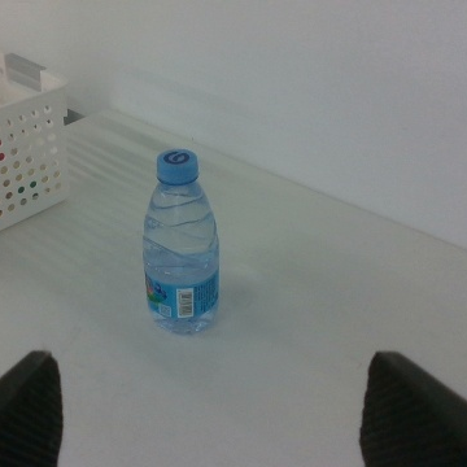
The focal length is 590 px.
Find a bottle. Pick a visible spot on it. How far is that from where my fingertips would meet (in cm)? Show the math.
Where the fingertips would meet: at (216, 389), depth ~ 11.9 cm
Bottle: at (179, 222), depth ~ 43.9 cm
Forward = object depth - fingertip depth = 43.9 - 11.9 = 32.0 cm
Right of the fingertips ~ -1.0 cm
Down from the fingertips ~ -4.0 cm
Distance = sqrt(forward**2 + right**2 + down**2) = sqrt(32.0**2 + (-1.0)**2 + (-4.0)**2) = 32.3 cm
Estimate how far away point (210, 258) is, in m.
0.469
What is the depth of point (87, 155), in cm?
77.6
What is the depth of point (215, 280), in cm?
48.8
